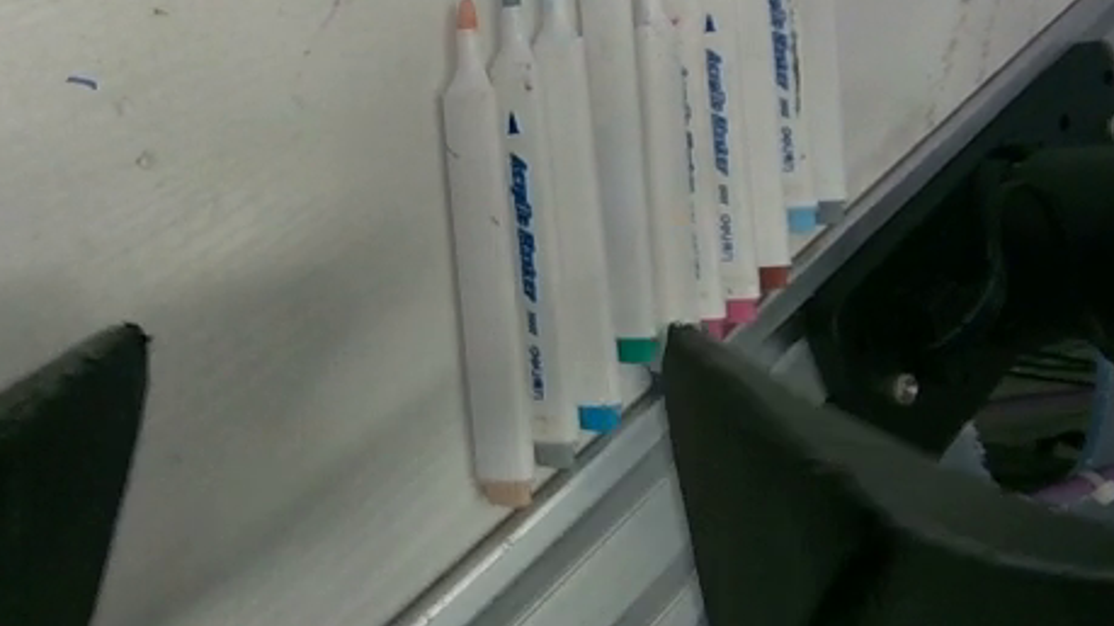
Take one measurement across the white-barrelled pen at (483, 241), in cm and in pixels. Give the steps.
True size ~ 11.5 cm
Endpoints: (461, 4), (508, 506)
Size in the image = sqrt((508 - 461)**2 + (506 - 4)**2) = 504 px
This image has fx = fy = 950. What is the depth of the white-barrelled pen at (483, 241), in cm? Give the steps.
Distance from the camera = focal length * true size / size in the image = 950 * 11.5 / 504 = 21.7 cm
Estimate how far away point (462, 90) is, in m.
0.212
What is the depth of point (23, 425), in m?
0.101
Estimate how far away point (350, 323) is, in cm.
19.7
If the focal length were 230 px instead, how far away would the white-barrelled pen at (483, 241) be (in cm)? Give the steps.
Distance from the camera = focal length * true size / size in the image = 230 * 11.5 / 504 = 5.2 cm
